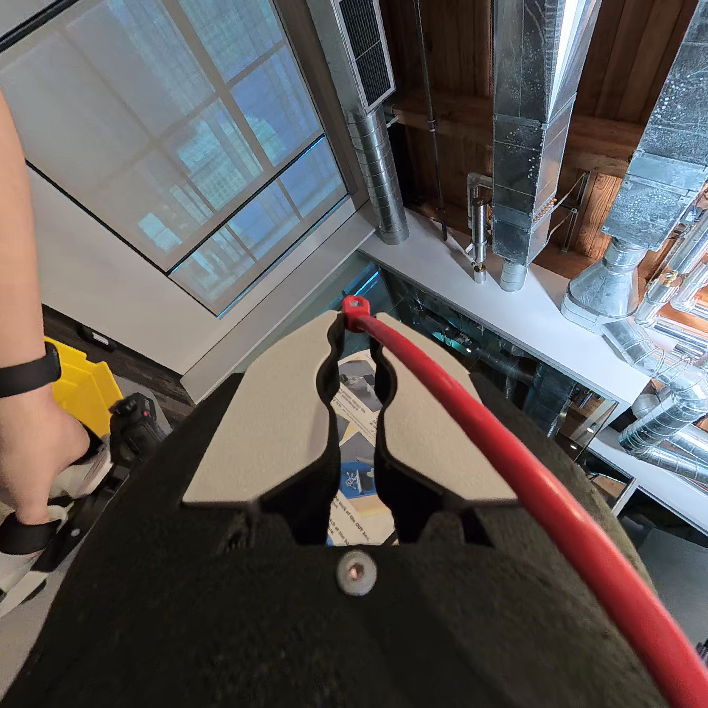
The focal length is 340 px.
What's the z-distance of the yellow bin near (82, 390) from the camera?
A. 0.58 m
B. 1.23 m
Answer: A
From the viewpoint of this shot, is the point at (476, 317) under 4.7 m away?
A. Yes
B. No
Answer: A
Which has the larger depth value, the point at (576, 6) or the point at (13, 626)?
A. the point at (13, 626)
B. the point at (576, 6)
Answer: B
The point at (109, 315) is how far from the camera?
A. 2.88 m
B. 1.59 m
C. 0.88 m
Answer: A
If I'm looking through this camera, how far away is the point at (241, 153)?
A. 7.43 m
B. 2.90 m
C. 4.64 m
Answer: B
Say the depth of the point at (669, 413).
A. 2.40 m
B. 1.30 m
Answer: A
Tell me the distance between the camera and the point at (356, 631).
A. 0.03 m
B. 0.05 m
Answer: B
